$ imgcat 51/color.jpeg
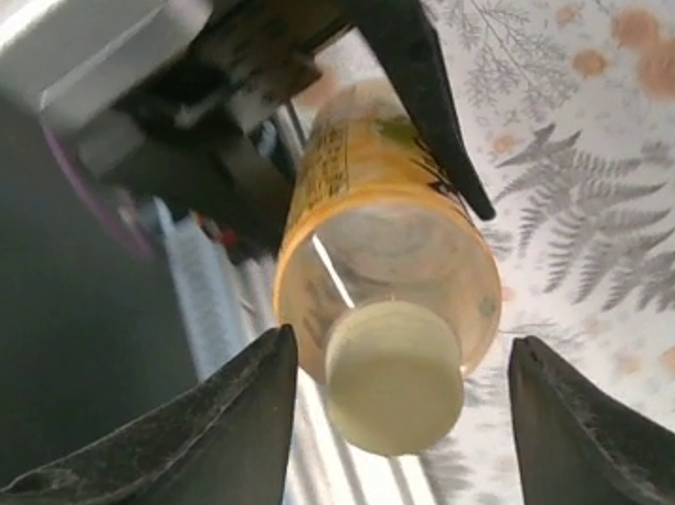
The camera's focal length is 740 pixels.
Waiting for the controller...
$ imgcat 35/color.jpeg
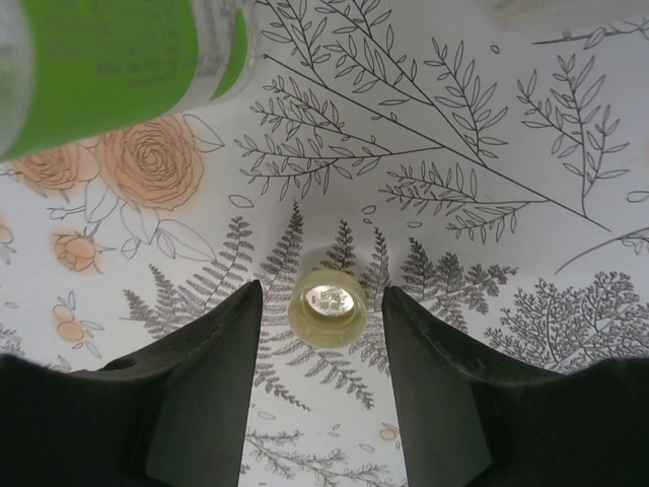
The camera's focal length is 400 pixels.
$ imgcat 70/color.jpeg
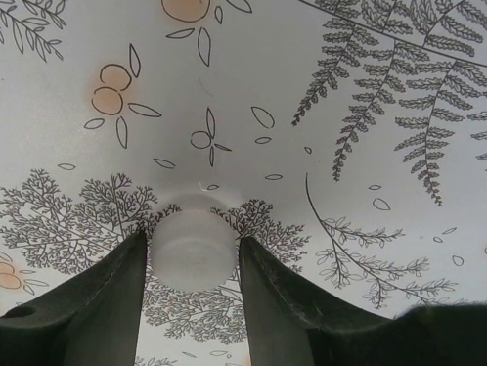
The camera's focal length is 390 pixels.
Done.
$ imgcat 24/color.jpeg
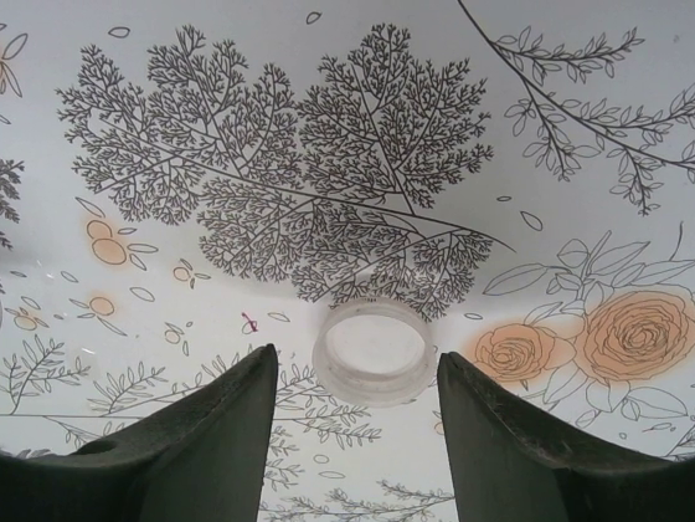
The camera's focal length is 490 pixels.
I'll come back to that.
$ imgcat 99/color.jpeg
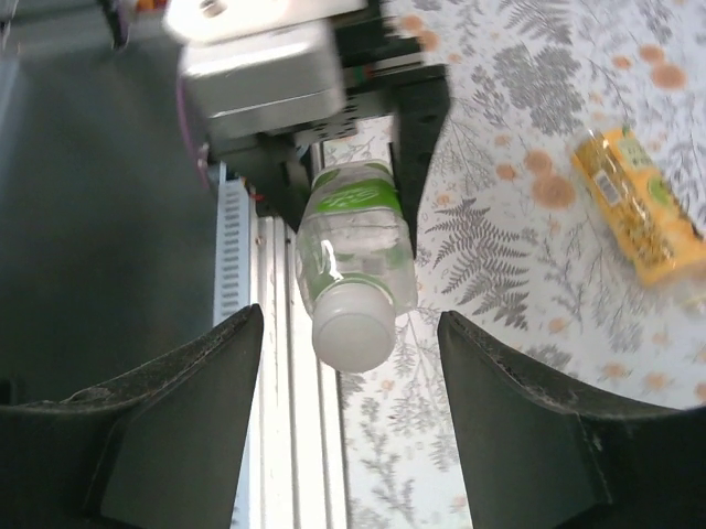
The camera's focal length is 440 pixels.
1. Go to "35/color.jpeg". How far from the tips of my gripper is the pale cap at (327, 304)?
0.9 cm.
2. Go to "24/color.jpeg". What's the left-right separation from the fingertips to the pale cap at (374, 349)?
0.6 cm to the right.
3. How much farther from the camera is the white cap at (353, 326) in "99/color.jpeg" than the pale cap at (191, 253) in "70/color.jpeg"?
2.3 cm.
